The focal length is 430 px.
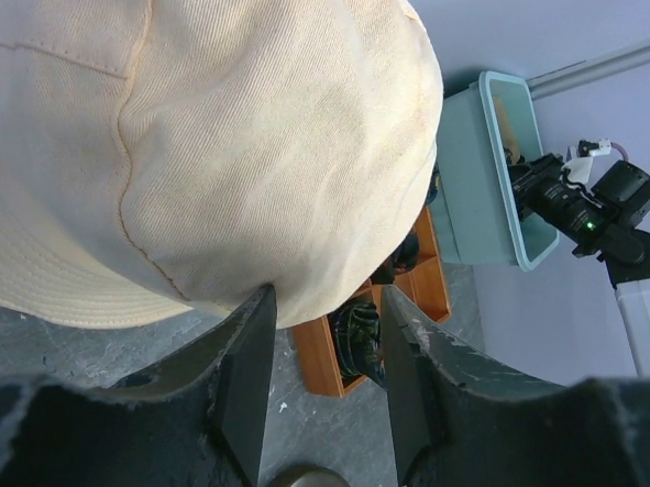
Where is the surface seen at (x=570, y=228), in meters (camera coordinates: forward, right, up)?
(0.562, 0.327, 0.021)

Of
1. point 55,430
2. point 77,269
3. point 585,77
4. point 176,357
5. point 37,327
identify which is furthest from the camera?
point 585,77

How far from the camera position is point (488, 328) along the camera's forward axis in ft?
2.699

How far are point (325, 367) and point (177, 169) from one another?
1.116 ft

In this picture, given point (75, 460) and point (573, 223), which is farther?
point (573, 223)

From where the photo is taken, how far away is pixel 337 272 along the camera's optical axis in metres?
0.164

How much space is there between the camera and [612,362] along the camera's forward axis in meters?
0.708

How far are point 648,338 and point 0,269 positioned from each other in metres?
0.621

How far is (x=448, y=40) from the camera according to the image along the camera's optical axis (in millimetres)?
481

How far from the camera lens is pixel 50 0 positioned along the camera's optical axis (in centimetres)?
11.7

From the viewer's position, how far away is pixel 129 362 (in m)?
0.329

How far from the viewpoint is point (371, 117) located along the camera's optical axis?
0.149m

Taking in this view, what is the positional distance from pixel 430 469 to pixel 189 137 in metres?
0.098

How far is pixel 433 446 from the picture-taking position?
7.0cm

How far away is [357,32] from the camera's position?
0.138m

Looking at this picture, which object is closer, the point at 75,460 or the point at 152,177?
the point at 75,460

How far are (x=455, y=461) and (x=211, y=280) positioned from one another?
3.81 inches

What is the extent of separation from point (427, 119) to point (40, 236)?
0.549ft

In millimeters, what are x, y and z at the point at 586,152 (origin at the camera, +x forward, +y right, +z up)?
(635, 397, 139)

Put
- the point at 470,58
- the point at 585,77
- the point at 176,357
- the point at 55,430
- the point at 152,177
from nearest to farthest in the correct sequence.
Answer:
the point at 55,430, the point at 176,357, the point at 152,177, the point at 470,58, the point at 585,77

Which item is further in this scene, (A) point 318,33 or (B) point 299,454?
(B) point 299,454

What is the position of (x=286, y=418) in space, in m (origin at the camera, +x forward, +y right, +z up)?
(0.435, -0.039, -0.176)

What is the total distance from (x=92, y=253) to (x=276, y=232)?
0.064m
